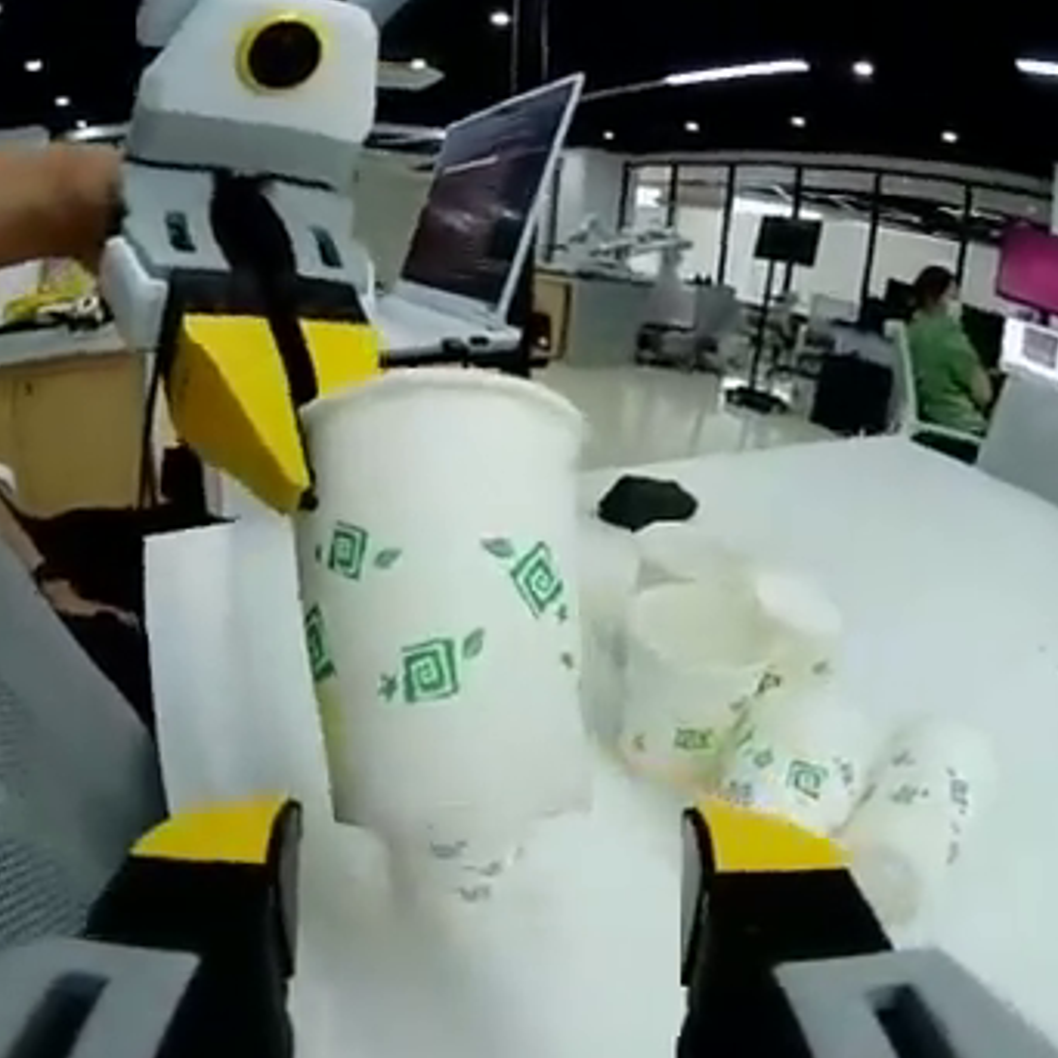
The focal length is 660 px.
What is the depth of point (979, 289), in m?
3.80
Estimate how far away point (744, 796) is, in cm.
22.4
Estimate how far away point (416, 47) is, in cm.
407.5
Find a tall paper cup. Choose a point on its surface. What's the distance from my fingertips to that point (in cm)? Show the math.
Where the fingertips would meet: at (538, 759), depth ≈ 12.8 cm
Tall paper cup: at (437, 542), depth ≈ 11.5 cm
Ahead = object depth - fingertip depth = 11.5 - 12.8 = -1.3 cm
Right of the fingertips ≈ -1.9 cm
Down from the fingertips ≈ -4.6 cm
Total distance = √(ahead² + right² + down²) = √((-1.3)² + (-1.9)² + (-4.6)²) = 5.1 cm
